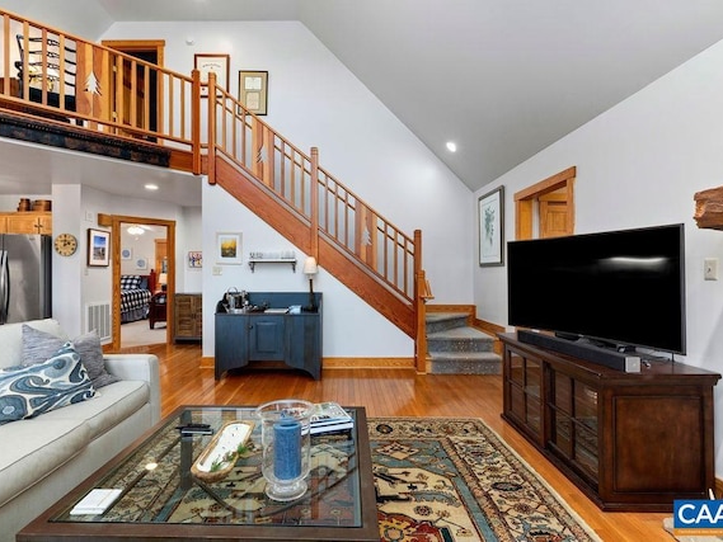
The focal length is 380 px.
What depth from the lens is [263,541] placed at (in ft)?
3.41

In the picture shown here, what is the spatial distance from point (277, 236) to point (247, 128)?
2.08 metres

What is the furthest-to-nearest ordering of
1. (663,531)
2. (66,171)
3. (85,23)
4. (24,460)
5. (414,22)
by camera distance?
(85,23) > (66,171) > (414,22) > (663,531) > (24,460)

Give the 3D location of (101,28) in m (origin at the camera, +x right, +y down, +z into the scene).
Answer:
(-3.95, -3.68, 5.71)

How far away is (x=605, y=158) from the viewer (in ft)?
9.73

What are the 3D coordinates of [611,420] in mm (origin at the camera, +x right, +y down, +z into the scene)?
(1263, 757, 1949)

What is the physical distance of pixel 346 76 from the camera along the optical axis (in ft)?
19.2

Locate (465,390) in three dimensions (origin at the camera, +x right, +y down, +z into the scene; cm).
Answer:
(106, 122, 393)

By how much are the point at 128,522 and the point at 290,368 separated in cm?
370

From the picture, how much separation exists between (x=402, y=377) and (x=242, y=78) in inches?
197

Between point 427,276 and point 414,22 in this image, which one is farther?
point 427,276

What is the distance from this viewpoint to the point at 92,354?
2.36m

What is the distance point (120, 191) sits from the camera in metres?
5.55

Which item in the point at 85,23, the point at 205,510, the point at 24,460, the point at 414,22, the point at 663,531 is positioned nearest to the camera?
the point at 205,510

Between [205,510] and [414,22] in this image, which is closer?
[205,510]

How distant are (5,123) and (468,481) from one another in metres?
4.89

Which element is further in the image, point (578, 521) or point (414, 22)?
point (414, 22)

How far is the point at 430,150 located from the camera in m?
5.95

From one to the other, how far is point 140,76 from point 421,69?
5.52 meters

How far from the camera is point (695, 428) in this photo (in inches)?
76.4

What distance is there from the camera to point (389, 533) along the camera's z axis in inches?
68.0

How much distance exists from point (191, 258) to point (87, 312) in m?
1.89

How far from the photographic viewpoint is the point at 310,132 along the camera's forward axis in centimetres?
584
